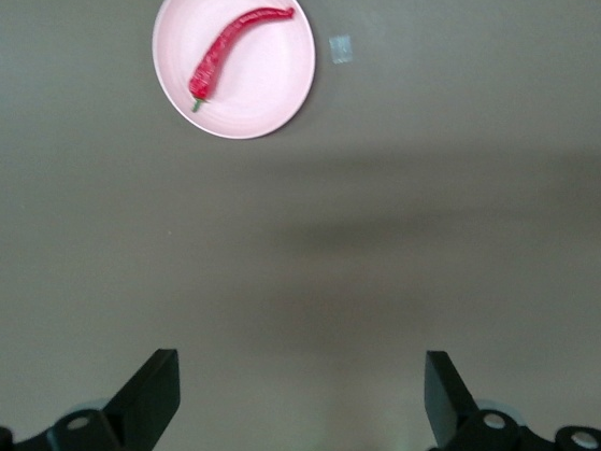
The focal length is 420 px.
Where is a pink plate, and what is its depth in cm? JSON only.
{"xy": [268, 72], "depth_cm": 52.1}
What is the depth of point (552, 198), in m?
0.535
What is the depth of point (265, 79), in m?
0.523
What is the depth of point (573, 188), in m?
0.529
